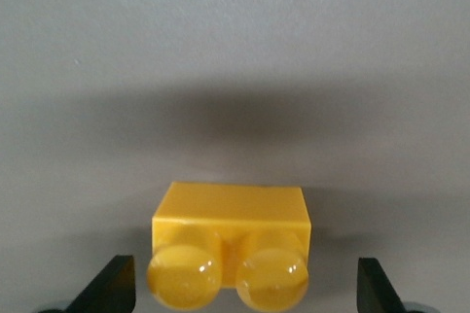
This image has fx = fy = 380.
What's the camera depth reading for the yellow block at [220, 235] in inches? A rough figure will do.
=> 6 in
